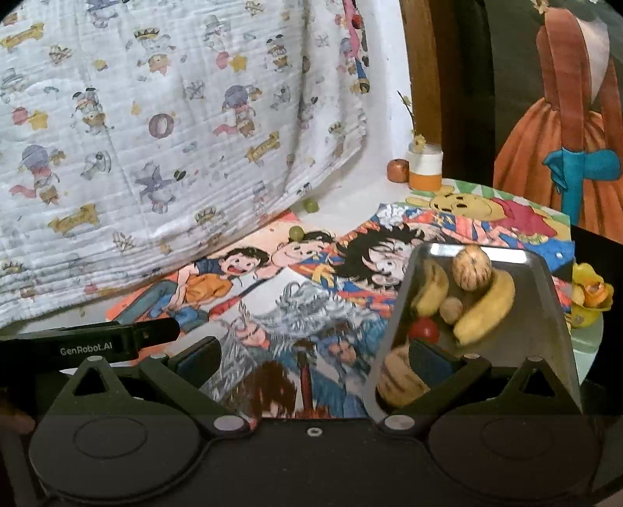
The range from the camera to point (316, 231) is 20.3in.
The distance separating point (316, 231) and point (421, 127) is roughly 16.0in.
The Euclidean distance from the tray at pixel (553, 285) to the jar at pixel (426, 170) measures 15.6in.
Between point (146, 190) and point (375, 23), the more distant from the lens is point (375, 23).
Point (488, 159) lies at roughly 28.6in from the camera.
